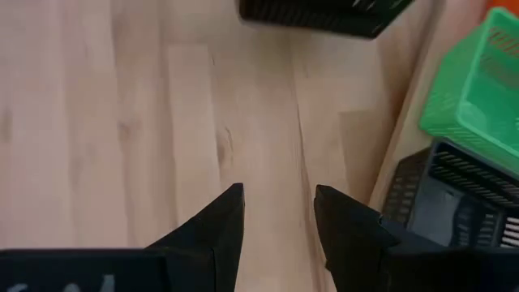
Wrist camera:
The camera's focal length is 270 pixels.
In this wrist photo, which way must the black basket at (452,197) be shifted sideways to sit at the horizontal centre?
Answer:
left
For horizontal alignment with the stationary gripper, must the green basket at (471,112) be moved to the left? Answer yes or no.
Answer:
yes
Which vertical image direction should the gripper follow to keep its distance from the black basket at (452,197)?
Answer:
up
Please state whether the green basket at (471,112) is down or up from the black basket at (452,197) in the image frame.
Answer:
up
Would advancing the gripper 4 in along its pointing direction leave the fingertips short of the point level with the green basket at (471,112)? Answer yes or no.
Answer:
yes
